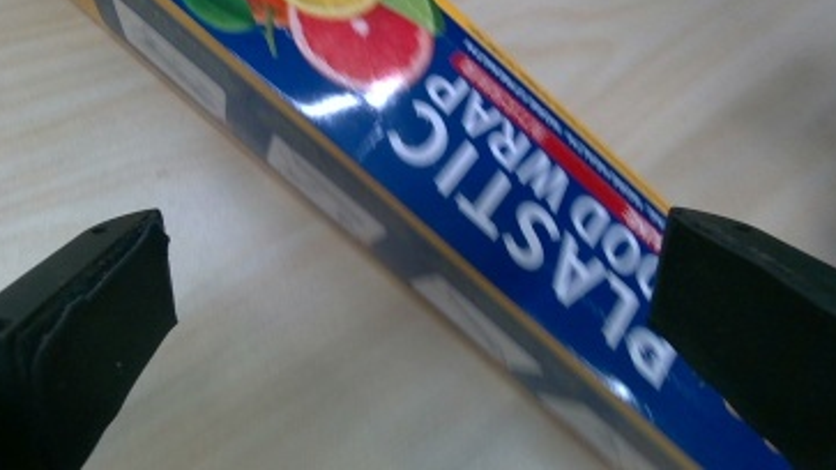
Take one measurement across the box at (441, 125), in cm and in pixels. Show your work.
True size ≈ 6.3 cm
Edge pixels: (348, 234), (501, 56)
Size in pixels = sqrt((501 - 348)^2 + (234 - 56)^2) = 235 px
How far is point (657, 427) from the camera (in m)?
0.111
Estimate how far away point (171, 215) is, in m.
0.141
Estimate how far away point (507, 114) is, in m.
0.119
